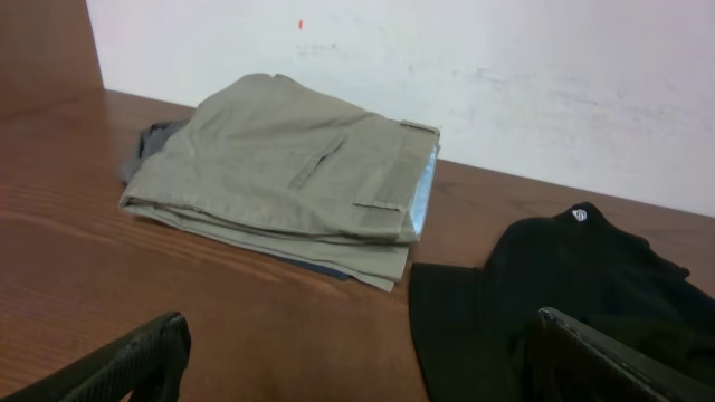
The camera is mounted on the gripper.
Query: For the dark fabric @ (566,264) to be deleted by the crop, which half of the frame should be trimmed off, left or right?
Result: right
Query: Which image half, left or right, should the arm drop a lid in so it shares a side with the dark fabric @ (566,264)?
Result: right
